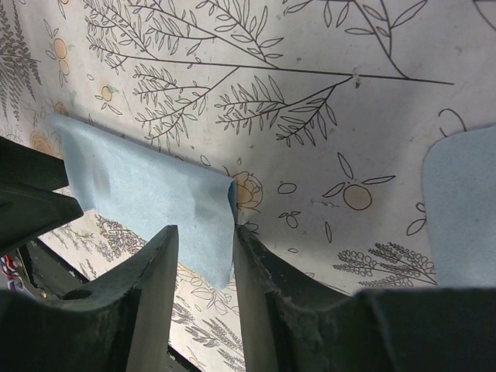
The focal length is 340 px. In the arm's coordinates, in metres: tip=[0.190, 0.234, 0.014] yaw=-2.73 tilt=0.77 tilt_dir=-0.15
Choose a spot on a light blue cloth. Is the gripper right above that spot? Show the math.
Light blue cloth: at (147, 190)
Where the gripper would land: (218, 221)
Offset right in the picture ~ -0.048 m
Offset up in the picture ~ 0.002 m
Picture right, in the arm's axes = (cos(yaw), sin(yaw)) = (cos(-2.73), sin(-2.73)) = (-0.916, -0.400)
Picture up, in the arm's axes = (-sin(yaw), cos(yaw)) = (0.400, -0.916)
Move = offset right * picture right + offset up * picture up = -0.048 * (-0.916, -0.400) + 0.002 * (0.400, -0.916) = (0.045, 0.017) m
Goal = tip + move = (0.190, 0.234) + (0.045, 0.017) = (0.235, 0.251) m
Length of the move = sqrt(0.045**2 + 0.017**2) = 0.048 m
Lined up (within 0.02 m)? 0.048 >= 0.02, so no
